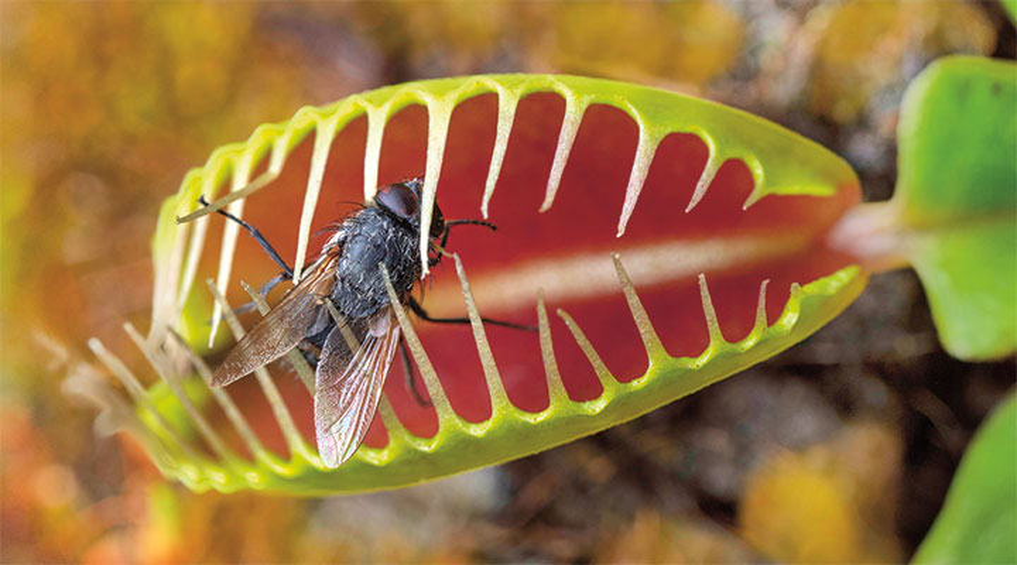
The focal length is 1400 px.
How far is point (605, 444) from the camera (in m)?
0.056
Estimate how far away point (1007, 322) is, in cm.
4.6
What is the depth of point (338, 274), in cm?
4.3
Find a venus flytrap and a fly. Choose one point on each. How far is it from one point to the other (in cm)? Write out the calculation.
Venus flytrap: at (569, 259), depth ≈ 4.7 cm
Fly: at (358, 305), depth ≈ 4.3 cm
Offset in the image plane ≈ 0.7 cm
Depth offset = 4.7 − 4.3 = 0.4 cm
Total distance = √(offset in the image plane² + depth offset²) = √(0.7² + 0.4²) = 0.8 cm
